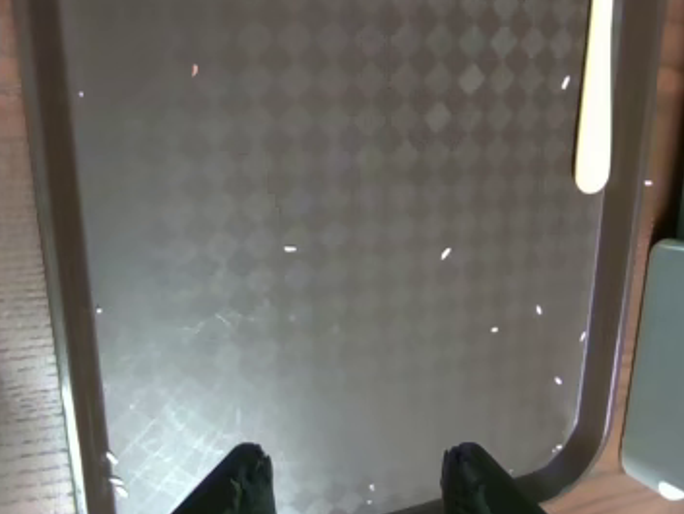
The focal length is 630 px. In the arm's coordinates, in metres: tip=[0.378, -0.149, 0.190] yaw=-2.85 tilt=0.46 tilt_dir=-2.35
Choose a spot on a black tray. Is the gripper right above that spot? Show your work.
Black tray: at (301, 115)
Going straight down, the gripper lands at: (169, 229)
Error right in the image: about 0.059 m
Error up in the image: about 0.048 m
Image right, in the arm's axes = (cos(yaw), sin(yaw)) = (cos(-2.85), sin(-2.85)) = (-0.958, -0.287)
Image up, in the arm's axes = (-sin(yaw), cos(yaw)) = (0.287, -0.958)
Move = error right * image right + error up * image up = 0.059 * (-0.958, -0.287) + 0.048 * (0.287, -0.958) = (-0.043, -0.063) m
New position = tip + move = (0.378, -0.149) + (-0.043, -0.063) = (0.335, -0.212) m
Distance to move = sqrt((-0.043)^2 + (-0.063)^2) = 0.076 m
Lined up (within 0.02 m)? 0.076 >= 0.02, so no
